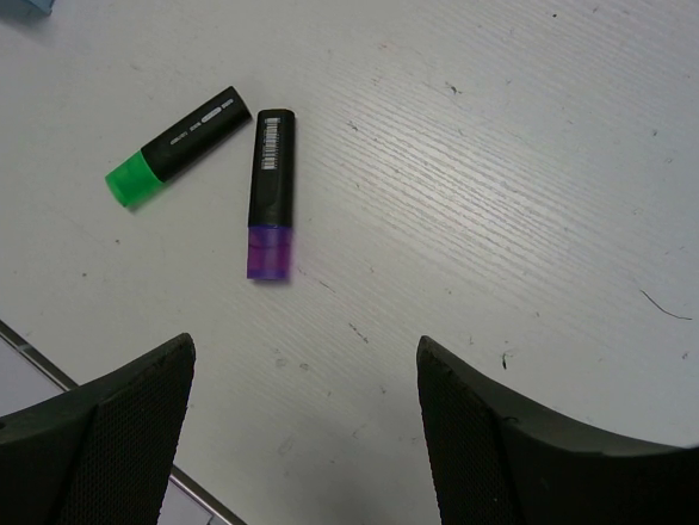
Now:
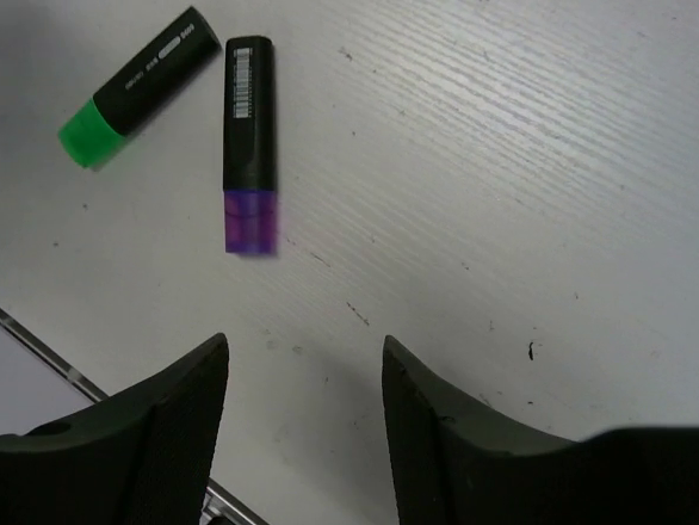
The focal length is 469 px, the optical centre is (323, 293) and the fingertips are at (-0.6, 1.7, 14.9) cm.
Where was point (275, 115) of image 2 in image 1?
[294, 170]
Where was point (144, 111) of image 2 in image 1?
[183, 163]
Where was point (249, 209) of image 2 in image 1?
[270, 241]
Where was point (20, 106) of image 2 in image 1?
[70, 157]
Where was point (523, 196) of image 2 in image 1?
[492, 235]
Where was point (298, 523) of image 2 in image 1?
out of view
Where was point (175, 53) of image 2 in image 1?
[215, 119]
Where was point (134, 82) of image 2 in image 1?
[178, 140]
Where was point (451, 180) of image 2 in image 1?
[435, 223]
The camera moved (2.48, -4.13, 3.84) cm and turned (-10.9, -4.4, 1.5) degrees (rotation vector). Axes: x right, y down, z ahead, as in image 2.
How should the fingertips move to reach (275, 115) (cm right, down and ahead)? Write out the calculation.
In image 1: (294, 170)
Lens distortion: small
Corrected for the turn = (294, 170) rotated by (10.9, 4.4, -1.5) degrees = (325, 69)
Parallax in x = 325 − 275 = 50 px
Pixels from centre = 325 − 323 = 2 px
Depth = (focal length × move right − pixels from centre × move ahead) ÷ parallax = (469 × 2.48 − 2 × 3.84) ÷ 50 = (1163.12 − 7.68) ÷ 50 = 1155.44 ÷ 50 = 23.1 cm
Right of the camera = (x − centre x) × depth ÷ focal length = (275 − 323) × 23.1 ÷ 469 = -2.4 cm
Down from the camera = (y − centre y) × depth ÷ focal length = (115 − 293) × 23.1 ÷ 469 = -8.8 cm
From the fingertips = (right, down, depth) − fingertips = (-2.4, -8.8, 23.1) − (-0.6, 1.7, 14.9) = (-1.8, -10.5, 8.2) cm
Is that point where the fingertips would close? no
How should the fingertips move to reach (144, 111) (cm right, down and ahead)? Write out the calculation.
In image 1: (183, 163)
Lens distortion: small
Corrected for the turn = (183, 163) rotated by (10.9, 4.4, -1.5) degrees = (208, 68)
Parallax in x = 208 − 144 = 64 px
Pixels from centre = 208 − 323 = -115 px
Depth = (focal length × move right − pixels from centre × move ahead) ÷ parallax = (469 × 2.48 − (-115) × 3.84) ÷ 64 = (1163.12 − (-441.6)) ÷ 64 = 1604.72 ÷ 64 = 25.1 cm
Right of the camera = (x − centre x) × depth ÷ focal length = (144 − 323) × 25.1 ÷ 469 = -9.6 cm
Down from the camera = (y − centre y) × depth ÷ focal length = (111 − 293) × 25.1 ÷ 469 = -9.7 cm
From the fingertips = (right, down, depth) − fingertips = (-9.6, -9.7, 25.1) − (-0.6, 1.7, 14.9) = (-9.0, -11.4, 10.2) cm
Is that point where the fingertips would close? no
